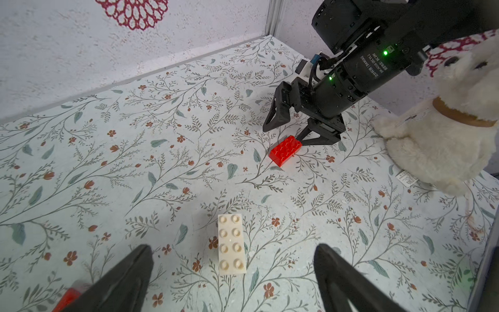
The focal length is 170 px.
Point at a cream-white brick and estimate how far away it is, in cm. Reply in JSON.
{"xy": [232, 244], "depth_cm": 21.1}
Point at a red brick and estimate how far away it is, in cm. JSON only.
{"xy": [285, 150], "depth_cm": 34.3}
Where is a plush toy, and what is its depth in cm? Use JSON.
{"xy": [437, 145], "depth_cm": 32.2}
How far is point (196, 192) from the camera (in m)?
0.300
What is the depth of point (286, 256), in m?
0.260
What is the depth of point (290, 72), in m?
0.514
